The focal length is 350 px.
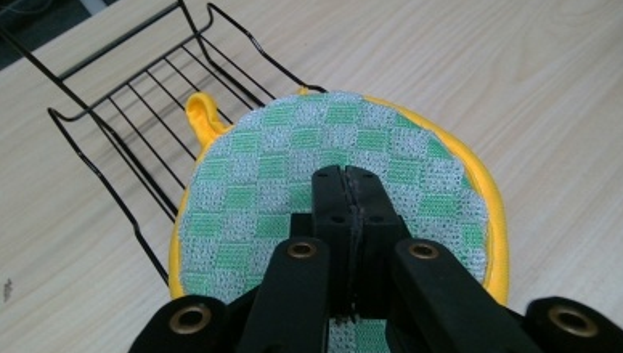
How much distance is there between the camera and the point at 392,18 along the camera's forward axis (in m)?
0.318

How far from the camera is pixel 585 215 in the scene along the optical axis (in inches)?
8.87

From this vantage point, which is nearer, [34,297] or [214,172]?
[214,172]

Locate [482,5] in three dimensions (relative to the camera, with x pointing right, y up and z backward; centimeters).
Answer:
(15.5, 15.5, -31.4)

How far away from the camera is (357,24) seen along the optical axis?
0.319 meters

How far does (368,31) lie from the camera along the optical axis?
1.030ft

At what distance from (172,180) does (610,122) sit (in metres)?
0.330

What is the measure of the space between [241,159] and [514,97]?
231mm

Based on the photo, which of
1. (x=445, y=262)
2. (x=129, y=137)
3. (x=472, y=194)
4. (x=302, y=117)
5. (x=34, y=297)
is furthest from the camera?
(x=129, y=137)

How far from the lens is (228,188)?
0.456 ft

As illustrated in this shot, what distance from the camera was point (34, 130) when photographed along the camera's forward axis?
0.304 m

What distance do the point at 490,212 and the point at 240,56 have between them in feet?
0.861

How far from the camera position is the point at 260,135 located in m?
0.151

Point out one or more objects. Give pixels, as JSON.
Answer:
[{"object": "black wire rack", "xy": [145, 106]}]

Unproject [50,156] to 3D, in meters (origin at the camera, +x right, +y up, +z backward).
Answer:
(-0.218, 0.017, -0.290)

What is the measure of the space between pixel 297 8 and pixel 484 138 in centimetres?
21.0

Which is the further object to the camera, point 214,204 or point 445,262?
point 214,204

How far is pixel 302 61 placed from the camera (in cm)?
30.6
